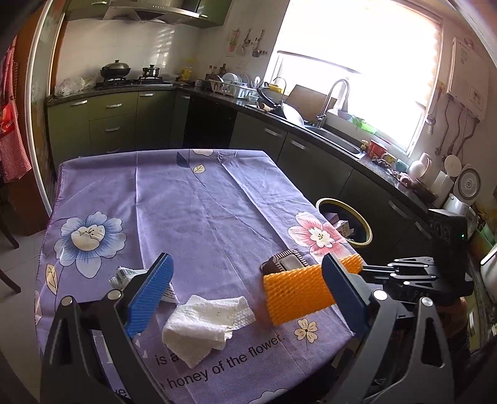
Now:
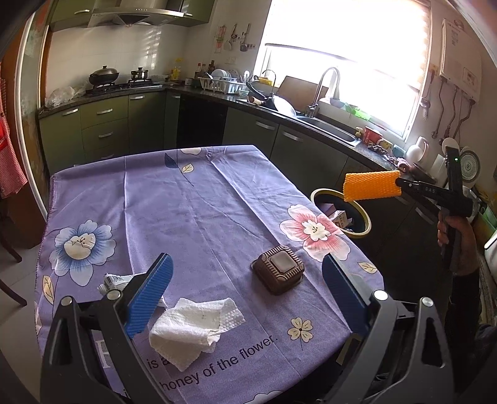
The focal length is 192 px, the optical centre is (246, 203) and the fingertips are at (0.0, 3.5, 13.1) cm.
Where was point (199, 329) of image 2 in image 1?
[215, 325]
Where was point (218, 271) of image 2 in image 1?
[229, 270]
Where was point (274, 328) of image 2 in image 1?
[282, 328]
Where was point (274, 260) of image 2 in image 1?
[284, 263]
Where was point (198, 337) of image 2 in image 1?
[215, 332]
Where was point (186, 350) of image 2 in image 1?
[198, 347]
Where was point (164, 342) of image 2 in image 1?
[177, 337]
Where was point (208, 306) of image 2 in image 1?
[223, 303]
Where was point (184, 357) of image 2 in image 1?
[196, 354]
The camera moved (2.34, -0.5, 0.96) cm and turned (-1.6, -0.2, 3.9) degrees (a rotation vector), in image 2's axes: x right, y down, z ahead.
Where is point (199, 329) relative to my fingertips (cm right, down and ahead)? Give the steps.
Same point in image 1: (215, 325)
Lens distortion: too large to triangulate
Depth ≈ 14.8 cm
Right of the camera ≈ -4.5 cm
Down from the camera ≈ 11.8 cm
Offset = (right, down, depth) - fingertips = (-4.5, 11.8, 14.8) - (0.0, 3.5, 13.1) = (-4.5, 8.3, 1.7) cm
Between the fingers? no
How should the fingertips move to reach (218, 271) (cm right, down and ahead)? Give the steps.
Same point in image 1: (229, 270)
Lens distortion: too large to triangulate
Depth ≈ 26.6 cm
Right of the camera ≈ -4.1 cm
Down from the camera ≈ 9.8 cm
Offset = (right, down, depth) - fingertips = (-4.1, 9.8, 26.6) - (0.0, 3.5, 13.1) = (-4.1, 6.3, 13.5) cm
Between the fingers? no
